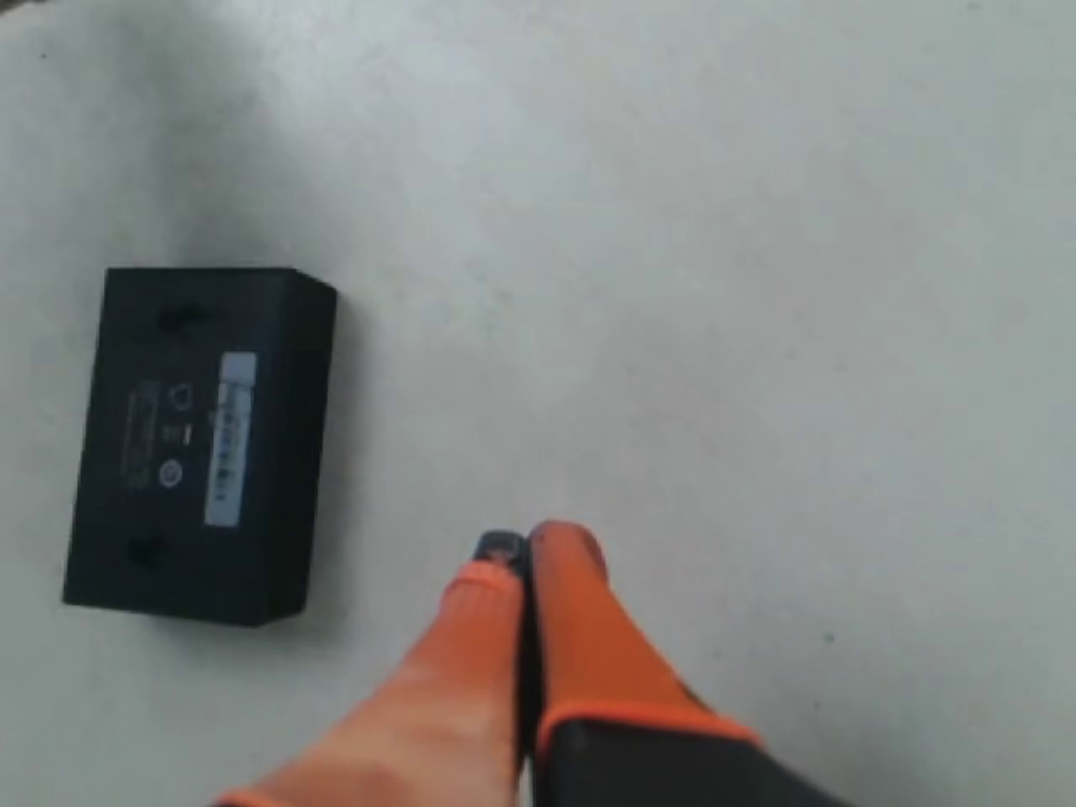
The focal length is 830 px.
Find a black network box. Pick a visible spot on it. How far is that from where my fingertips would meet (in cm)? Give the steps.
Where the fingertips would meet: pixel (531, 589), depth ~ 12.0 cm
Black network box: pixel (199, 441), depth ~ 19.5 cm
Ahead = object depth - fingertip depth = 19.5 - 12.0 = 7.5 cm
Right of the fingertips ~ -7.8 cm
Down from the fingertips ~ -1.5 cm
Straight-line distance = sqrt(ahead**2 + right**2 + down**2) = sqrt(7.5**2 + (-7.8)**2 + (-1.5)**2) = 10.9 cm
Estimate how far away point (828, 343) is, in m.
0.18
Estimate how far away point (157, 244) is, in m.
0.23
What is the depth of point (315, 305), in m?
0.20
